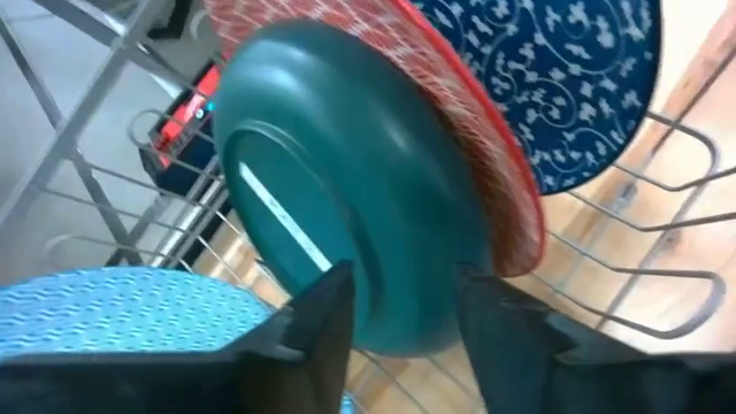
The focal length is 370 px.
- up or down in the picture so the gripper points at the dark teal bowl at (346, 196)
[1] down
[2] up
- 2
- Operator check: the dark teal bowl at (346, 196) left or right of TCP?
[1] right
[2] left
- 2
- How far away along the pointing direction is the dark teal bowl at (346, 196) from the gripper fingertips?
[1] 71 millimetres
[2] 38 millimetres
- 2
